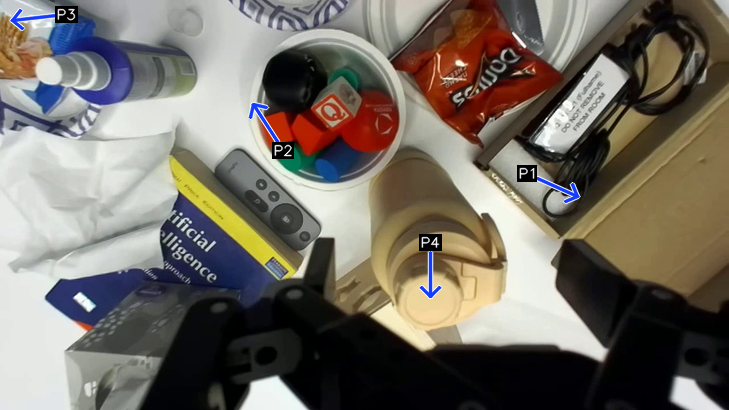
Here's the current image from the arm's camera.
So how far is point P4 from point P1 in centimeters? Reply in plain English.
The distance from point P4 to point P1 is 30.9 cm.
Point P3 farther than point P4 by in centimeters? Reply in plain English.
Relative to point P4, point P3 is further back by 13.2 cm.
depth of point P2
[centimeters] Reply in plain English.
The camera sees point P2 at a depth of 41.0 cm.
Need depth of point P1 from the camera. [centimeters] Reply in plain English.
Along the camera's viewing axis, point P1 is 47.1 cm out.
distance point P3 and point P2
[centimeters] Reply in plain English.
The vector from point P3 to point P2 has a length of 22.1 cm.
